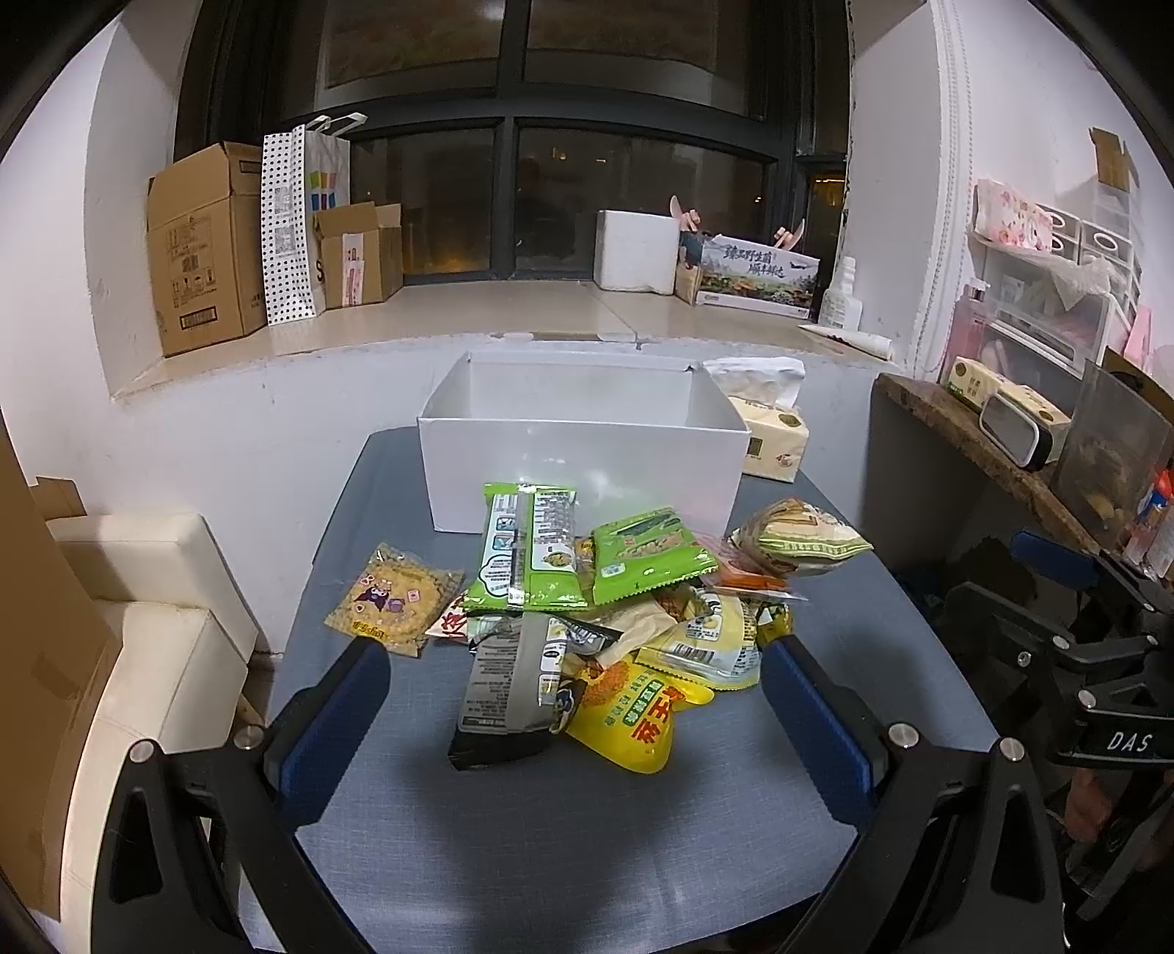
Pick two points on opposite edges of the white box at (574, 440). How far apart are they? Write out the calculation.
True span: about 28.0 cm
Opposite edges: (420, 440), (747, 442)
Apparent span = sqrt((747 - 420)^2 + (442 - 440)^2) = 327 px
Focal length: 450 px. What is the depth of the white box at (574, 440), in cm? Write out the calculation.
Distance from the camera = focal length * true span / apparent span = 450 * 28.0 / 327 = 38.5 cm
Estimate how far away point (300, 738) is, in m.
0.065
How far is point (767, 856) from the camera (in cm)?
19.2
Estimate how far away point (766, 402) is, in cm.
51.7
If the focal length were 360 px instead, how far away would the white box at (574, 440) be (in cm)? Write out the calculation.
Distance from the camera = focal length * true span / apparent span = 360 * 28.0 / 327 = 30.8 cm
